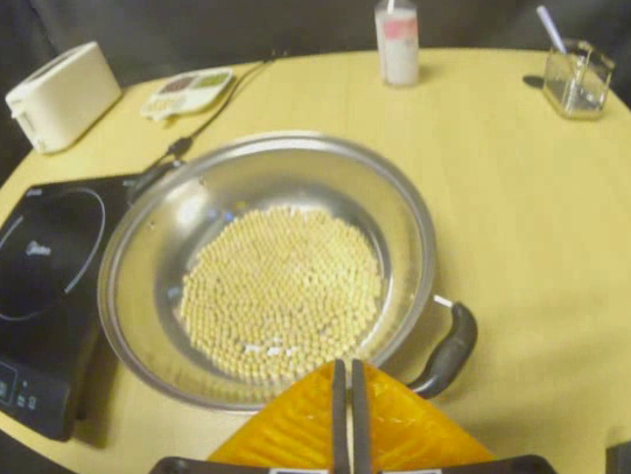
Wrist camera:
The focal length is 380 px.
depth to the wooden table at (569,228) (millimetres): 313
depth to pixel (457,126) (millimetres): 447
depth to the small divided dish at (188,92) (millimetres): 610
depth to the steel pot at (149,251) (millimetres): 335
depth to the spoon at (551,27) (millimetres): 383
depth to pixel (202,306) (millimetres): 342
